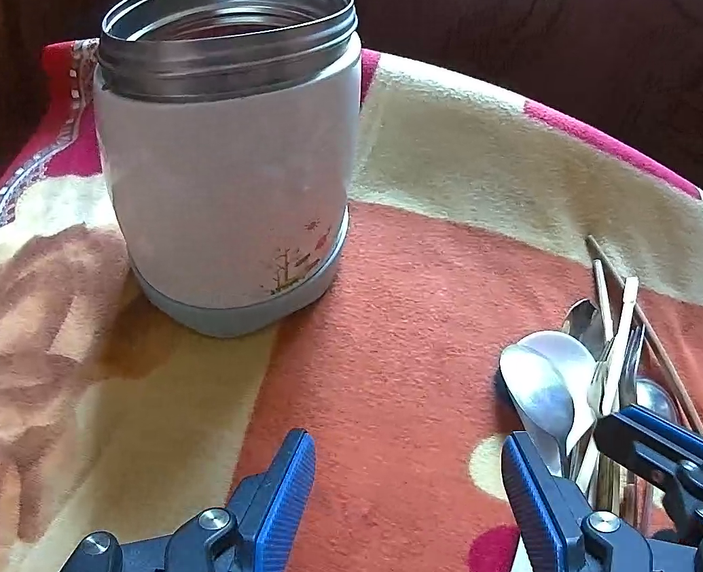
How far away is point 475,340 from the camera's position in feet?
0.646

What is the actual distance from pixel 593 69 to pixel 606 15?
0.456ft

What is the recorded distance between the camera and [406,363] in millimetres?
186

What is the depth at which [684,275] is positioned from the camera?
0.231 meters

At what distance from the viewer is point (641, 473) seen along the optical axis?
4.63 inches

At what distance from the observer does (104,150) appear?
0.119 metres

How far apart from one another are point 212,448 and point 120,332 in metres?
0.071

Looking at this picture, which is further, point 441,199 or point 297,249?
point 441,199

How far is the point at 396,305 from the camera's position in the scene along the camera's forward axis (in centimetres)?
20.2

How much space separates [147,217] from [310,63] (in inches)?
2.83

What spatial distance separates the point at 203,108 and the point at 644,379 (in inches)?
9.96

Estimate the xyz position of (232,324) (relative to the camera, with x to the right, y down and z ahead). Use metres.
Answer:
(-0.051, 0.015, 0.173)

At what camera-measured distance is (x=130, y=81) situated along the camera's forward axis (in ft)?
0.303

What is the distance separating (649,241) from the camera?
0.234m

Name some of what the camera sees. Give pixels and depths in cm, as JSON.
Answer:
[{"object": "patterned blanket", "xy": [413, 319], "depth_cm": 19.9}]

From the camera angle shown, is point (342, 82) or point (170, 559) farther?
point (342, 82)

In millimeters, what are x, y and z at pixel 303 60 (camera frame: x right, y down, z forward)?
(-15, -61, 101)

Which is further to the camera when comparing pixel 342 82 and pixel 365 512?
pixel 365 512
